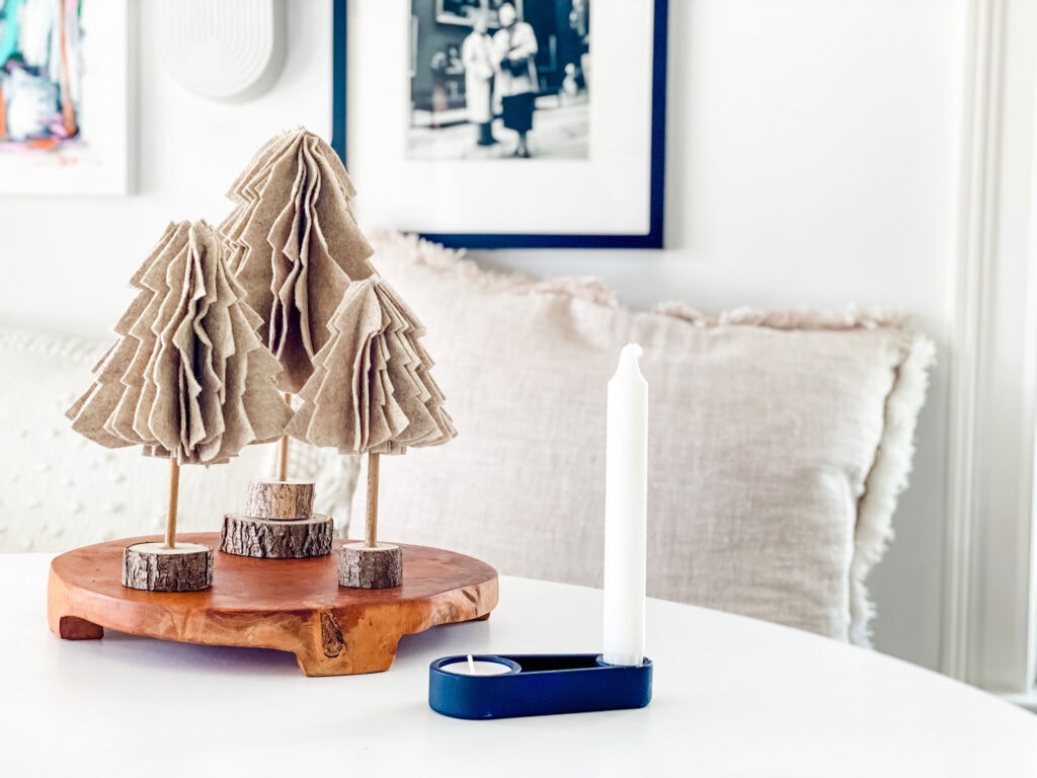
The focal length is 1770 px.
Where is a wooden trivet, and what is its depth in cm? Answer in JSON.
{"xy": [273, 604], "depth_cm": 98.3}
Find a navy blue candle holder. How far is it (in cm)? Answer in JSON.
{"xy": [536, 687], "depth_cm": 92.6}
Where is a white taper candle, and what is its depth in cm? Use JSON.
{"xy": [627, 512], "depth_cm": 91.3}
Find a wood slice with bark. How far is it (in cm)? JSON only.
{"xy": [276, 536], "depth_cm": 111.8}
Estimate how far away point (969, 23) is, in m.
1.73
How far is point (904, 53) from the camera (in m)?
1.76
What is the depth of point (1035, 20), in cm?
171.3
